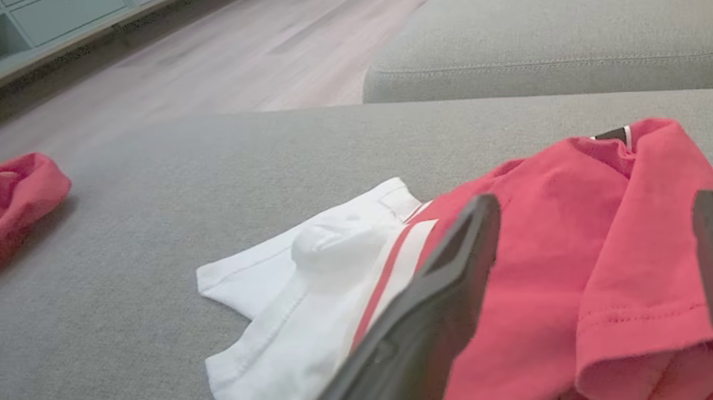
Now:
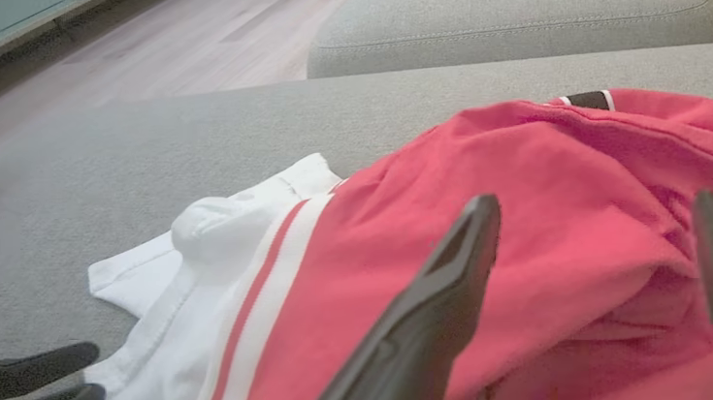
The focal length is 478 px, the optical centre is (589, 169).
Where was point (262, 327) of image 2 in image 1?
hidden
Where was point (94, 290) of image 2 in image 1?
[202, 289]
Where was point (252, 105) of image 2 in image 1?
[326, 126]
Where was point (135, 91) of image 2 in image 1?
[186, 97]
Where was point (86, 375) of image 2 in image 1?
[207, 364]
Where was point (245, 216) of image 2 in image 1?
[359, 236]
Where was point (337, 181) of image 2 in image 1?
[417, 204]
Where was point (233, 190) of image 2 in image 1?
[321, 206]
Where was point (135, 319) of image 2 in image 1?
[243, 317]
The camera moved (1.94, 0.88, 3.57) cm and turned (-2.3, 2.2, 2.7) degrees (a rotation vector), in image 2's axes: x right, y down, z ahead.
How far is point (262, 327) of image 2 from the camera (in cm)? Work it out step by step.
Match in image 1: hidden, so can't triangulate
Depth by eye ≈ 15.1 cm
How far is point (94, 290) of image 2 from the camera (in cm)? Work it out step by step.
Match in image 1: (202, 289)
Lens distortion: too large to triangulate
Depth by eye ≈ 24.1 cm
